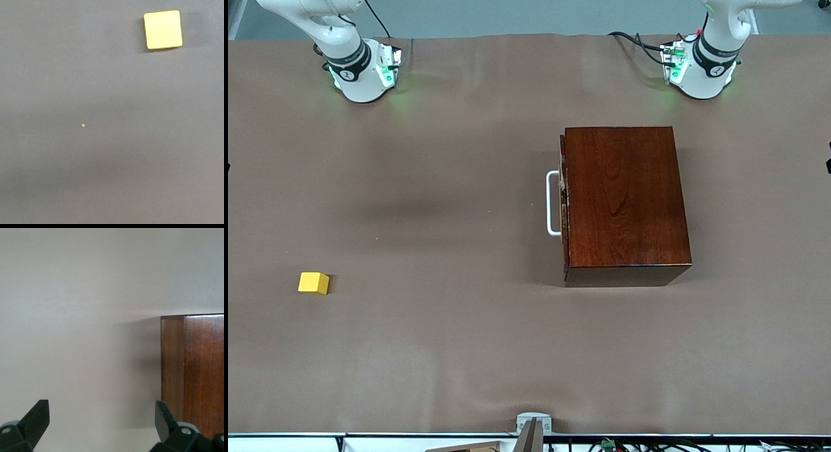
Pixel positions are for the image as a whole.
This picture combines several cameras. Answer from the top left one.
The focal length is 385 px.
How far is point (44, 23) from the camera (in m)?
0.58
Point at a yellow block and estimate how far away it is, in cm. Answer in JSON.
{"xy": [162, 29], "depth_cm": 53.6}
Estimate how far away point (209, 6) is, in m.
0.57
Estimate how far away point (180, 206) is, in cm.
62.4
